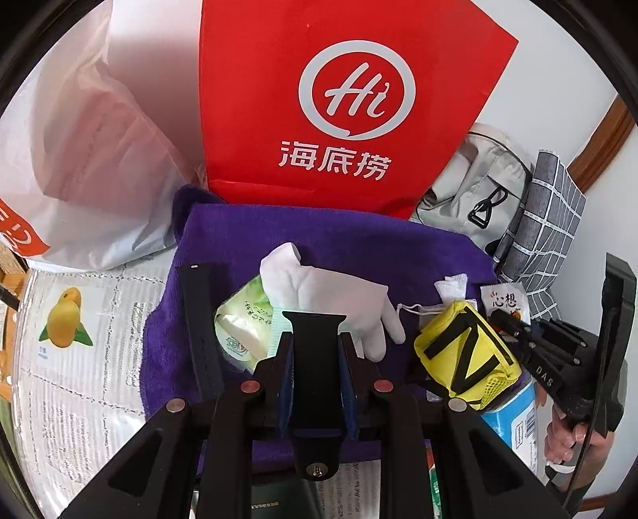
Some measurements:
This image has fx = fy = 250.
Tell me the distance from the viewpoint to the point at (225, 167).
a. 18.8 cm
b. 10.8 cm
a

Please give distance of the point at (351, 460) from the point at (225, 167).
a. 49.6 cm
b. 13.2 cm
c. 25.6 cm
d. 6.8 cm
c

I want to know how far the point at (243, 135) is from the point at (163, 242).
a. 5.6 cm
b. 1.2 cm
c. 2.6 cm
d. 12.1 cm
d

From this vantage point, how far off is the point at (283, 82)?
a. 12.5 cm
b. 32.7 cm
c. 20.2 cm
a

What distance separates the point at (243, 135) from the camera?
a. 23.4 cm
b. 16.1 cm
b

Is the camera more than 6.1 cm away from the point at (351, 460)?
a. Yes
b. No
a

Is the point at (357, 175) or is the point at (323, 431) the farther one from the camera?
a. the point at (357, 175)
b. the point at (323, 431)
a

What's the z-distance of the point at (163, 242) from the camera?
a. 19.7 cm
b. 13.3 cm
a

